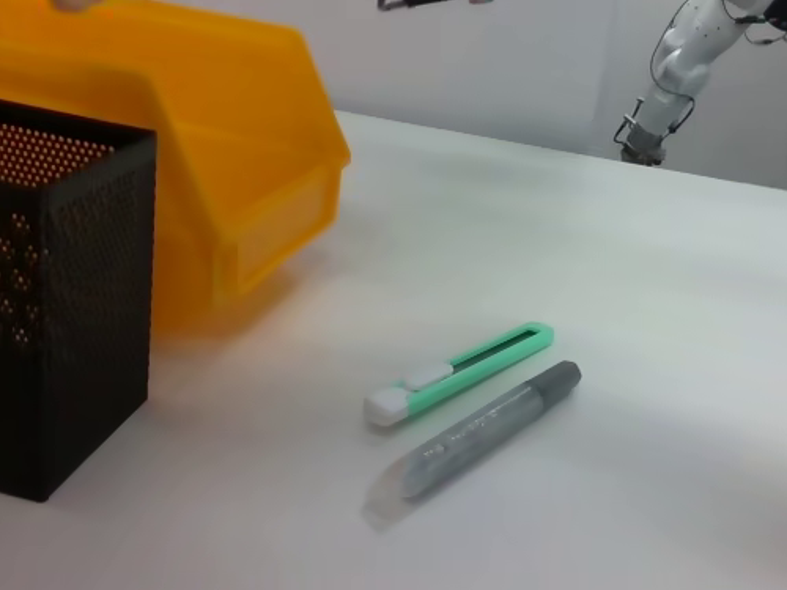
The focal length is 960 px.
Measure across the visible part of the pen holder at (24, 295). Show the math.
Physical size ≈ 13.4 cm
Opposite edges: (46, 110), (46, 499)
Apparent size = 499 − 110 = 389 px
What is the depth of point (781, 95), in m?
2.281
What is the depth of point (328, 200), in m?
0.494
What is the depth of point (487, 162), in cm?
73.2
